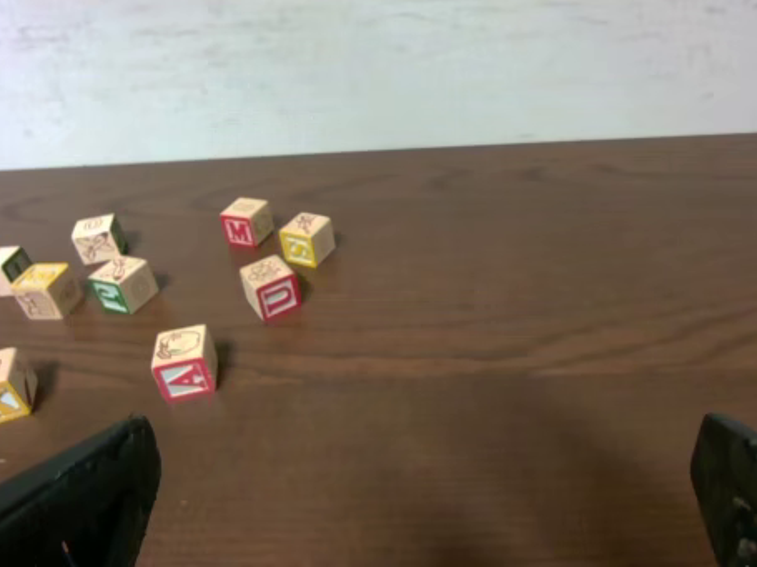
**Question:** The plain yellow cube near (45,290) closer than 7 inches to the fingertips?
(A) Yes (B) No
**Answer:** B

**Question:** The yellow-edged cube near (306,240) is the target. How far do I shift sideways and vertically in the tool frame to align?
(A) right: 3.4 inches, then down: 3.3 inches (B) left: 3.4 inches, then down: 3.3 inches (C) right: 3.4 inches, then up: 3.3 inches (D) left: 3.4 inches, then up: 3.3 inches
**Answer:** B

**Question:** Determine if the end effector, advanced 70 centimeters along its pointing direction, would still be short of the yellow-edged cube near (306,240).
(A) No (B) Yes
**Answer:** A

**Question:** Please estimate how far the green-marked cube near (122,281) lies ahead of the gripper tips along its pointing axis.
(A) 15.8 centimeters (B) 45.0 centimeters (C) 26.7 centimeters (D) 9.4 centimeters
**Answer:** C

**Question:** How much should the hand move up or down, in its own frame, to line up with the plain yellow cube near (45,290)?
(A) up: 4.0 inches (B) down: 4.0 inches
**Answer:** B

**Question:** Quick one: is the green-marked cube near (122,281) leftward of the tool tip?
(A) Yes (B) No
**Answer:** A

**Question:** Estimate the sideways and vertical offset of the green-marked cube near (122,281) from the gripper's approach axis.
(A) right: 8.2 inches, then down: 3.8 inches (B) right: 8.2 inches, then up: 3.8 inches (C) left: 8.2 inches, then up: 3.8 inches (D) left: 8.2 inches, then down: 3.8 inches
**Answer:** D

